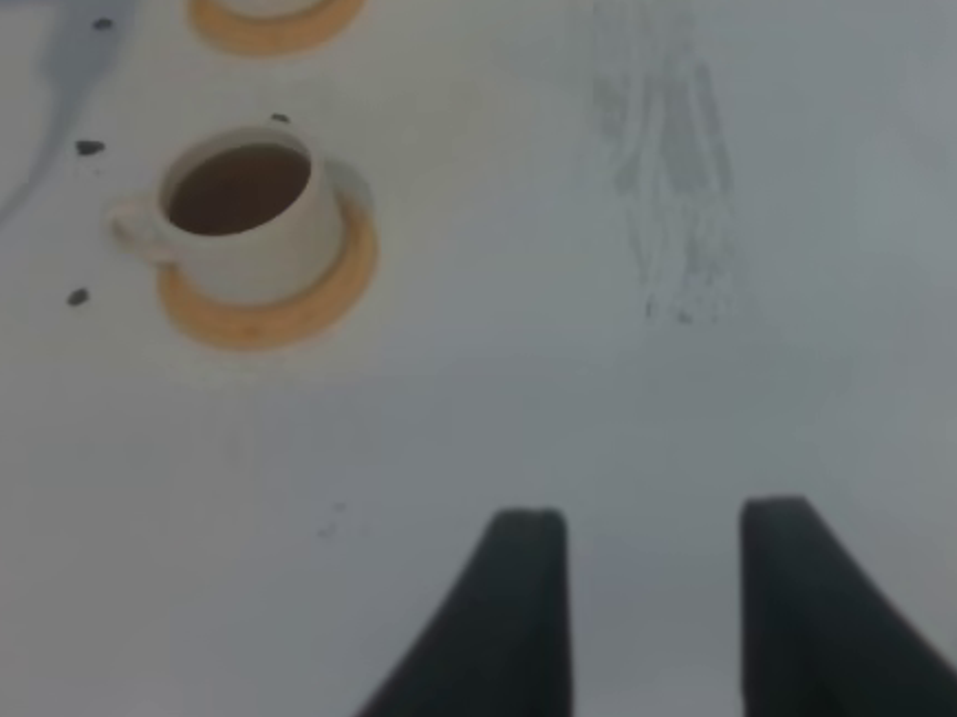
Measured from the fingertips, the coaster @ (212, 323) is 33 centimeters away.
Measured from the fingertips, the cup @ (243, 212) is 33 centimeters away.
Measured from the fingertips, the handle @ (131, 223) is 35 centimeters away.
